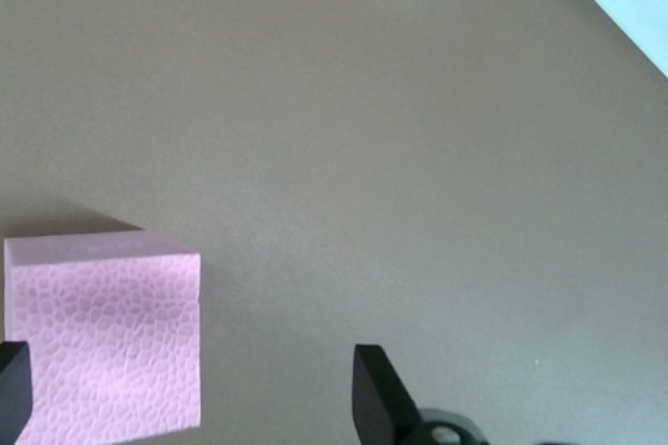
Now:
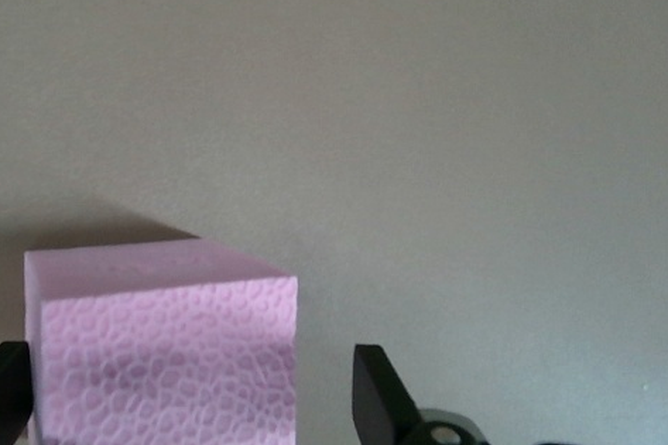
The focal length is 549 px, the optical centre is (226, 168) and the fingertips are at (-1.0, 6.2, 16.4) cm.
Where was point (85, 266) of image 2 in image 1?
[48, 247]
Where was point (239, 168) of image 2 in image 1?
[177, 175]
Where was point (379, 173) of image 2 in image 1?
[295, 179]
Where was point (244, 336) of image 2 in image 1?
[159, 296]
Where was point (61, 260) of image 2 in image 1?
[31, 244]
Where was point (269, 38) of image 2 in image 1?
[201, 71]
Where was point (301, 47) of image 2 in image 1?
[229, 77]
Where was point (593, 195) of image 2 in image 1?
[488, 198]
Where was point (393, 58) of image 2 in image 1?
[307, 85]
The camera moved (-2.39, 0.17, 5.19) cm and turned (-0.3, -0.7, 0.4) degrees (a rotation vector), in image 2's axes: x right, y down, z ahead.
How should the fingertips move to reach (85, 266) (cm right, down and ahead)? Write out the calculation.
Same point in image 1: (48, 247)
Lens distortion: small
Corrected for the turn = (48, 247) rotated by (0.3, 0.7, -0.4) degrees = (56, 245)
Parallax in x = 56 - 85 = -29 px
Pixels from centre = 56 - 226 = -170 px
Depth = (focal length * move right - pixels from centre * move ahead) / parallax = (549 * (-2.39) - (-170) * 5.19) / (-29) = (-1312.11 - (-882.3)) / (-29) = -429.81 / (-29) = 14.8 cm
Right of the camera = (x - centre x) * depth / focal length = (85 - 226) * 14.8 / 549 = -3.8 cm
Down from the camera = (y - centre y) * depth / focal length = (266 - 168) * 14.8 / 549 = 2.6 cm
From the fingertips = (right, down, depth) - fingertips = (-3.8, 2.6, 14.8) - (-1.0, 6.2, 16.4) = (-2.8, -3.6, -1.6) cm
Would the fingertips close on that exact spot? no
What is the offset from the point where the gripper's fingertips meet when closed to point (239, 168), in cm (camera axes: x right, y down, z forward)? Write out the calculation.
Same point in image 1: (177, 175)
Lens distortion: small
Corrected for the turn = (177, 175) rotated by (0.3, 0.7, -0.4) degrees = (184, 172)
Parallax in x = 184 - 239 = -55 px
Pixels from centre = 184 - 226 = -42 px
Depth = (focal length * move right - pixels from centre * move ahead) / parallax = (549 * (-2.39) - (-42) * 5.19) / (-55) = (-1312.11 - (-217.98)) / (-55) = -1094.13 / (-55) = 19.9 cm
Right of the camera = (x - centre x) * depth / focal length = (239 - 226) * 19.9 / 549 = 0.5 cm
Down from the camera = (y - centre y) * depth / focal length = (168 - 168) * 19.9 / 549 = 0.0 cm
From the fingertips = (right, down, depth) - fingertips = (0.5, 0.0, 19.9) - (-1.0, 6.2, 16.4) = (1.5, -6.2, 3.5) cm
Would the fingertips close on that exact spot? no
